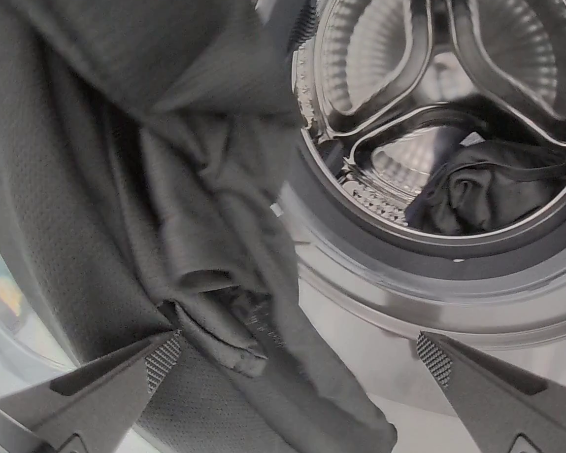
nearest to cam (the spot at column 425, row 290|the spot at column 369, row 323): the spot at column 425, row 290
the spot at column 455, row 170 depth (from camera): 9.1 inches
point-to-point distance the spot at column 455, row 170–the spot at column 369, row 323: 7.8 inches
